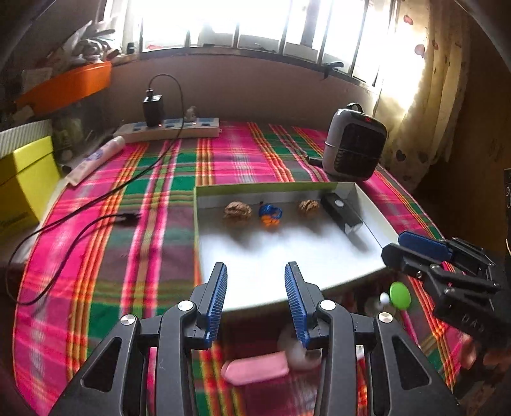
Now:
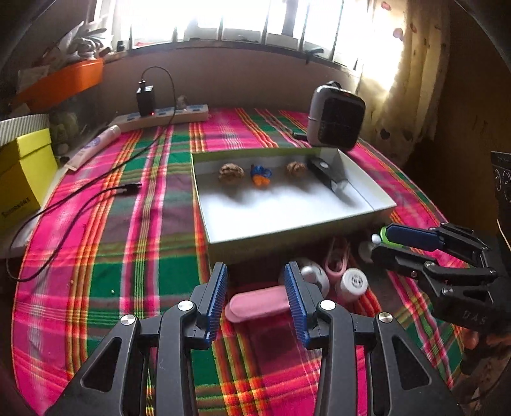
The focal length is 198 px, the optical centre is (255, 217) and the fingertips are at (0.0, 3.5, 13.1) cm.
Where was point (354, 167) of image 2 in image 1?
[370, 206]
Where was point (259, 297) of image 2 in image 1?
[256, 364]
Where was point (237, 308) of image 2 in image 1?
[234, 374]
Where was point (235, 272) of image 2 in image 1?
[235, 336]
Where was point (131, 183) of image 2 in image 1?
[130, 211]
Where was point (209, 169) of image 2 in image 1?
[215, 204]
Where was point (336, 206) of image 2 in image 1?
[348, 253]
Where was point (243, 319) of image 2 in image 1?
[239, 383]
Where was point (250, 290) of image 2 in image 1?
[248, 356]
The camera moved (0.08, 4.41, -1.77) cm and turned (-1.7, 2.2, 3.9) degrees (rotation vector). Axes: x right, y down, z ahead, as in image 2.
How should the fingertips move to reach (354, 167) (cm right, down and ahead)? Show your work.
Match in image 1: (370, 206)
Lens distortion: too large to triangulate
Estimated depth ≈ 27.6 cm
Right of the camera ≈ 15.5 cm
Down from the camera ≈ -7.9 cm
From the fingertips = (right, down, depth) - fingertips = (15.5, -7.9, 27.6) - (0.0, 3.5, 13.1) = (15.5, -11.4, 14.5) cm
Between the fingers? no
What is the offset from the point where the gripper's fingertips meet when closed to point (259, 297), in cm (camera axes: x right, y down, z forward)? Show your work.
Match in image 1: (256, 364)
Lens distortion: too large to triangulate
Estimated depth ≈ 13.1 cm
Right of the camera ≈ 0.3 cm
Down from the camera ≈ 5.6 cm
From the fingertips = (right, down, depth) - fingertips = (0.3, 5.6, 13.1) - (0.0, 3.5, 13.1) = (0.3, 2.1, 0.0) cm
Between the fingers? no
